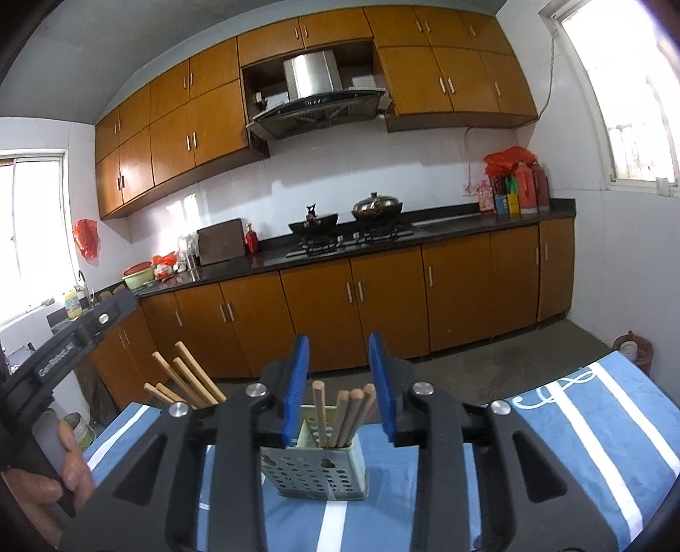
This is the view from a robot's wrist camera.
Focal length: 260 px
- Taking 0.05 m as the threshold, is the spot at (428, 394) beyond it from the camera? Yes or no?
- yes
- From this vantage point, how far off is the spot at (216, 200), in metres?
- 1.9 m
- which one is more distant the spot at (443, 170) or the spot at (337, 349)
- the spot at (443, 170)
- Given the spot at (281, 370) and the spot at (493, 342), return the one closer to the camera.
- the spot at (281, 370)
